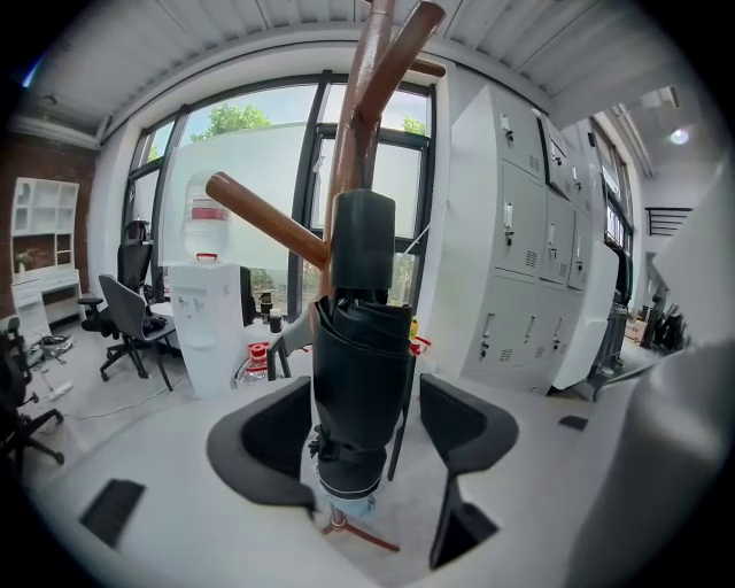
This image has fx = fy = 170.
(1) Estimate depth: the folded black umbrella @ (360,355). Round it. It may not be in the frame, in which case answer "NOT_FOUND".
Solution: Roughly 8 cm from the viewpoint.
